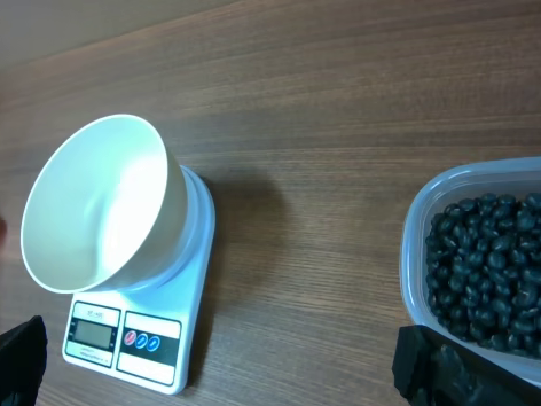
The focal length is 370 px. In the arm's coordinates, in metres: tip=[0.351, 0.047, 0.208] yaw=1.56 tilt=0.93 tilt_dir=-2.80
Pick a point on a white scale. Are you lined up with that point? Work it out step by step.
White scale: at (130, 333)
Going straight down, the gripper lands at: (351, 362)
Error right in the image ≈ -0.197 m
Error up in the image ≈ 0.027 m
Image right, in the arm's axes = (cos(yaw), sin(yaw)) = (cos(1.56), sin(1.56)) = (0.011, 1.000)
Image up, in the arm's axes = (-sin(yaw), cos(yaw)) = (-1.000, 0.011)
Move = error right × image right + error up × image up = -0.197 × (0.011, 1.000) + 0.027 × (-1.000, 0.011) = (-0.029, -0.197) m
Goal = tip + move = (0.351, 0.047) + (-0.029, -0.197) = (0.322, -0.150) m
Distance to move = √((-0.029)² + (-0.197)²) = 0.199 m
Lined up (within 0.02 m)? 0.199 ≥ 0.02, so no
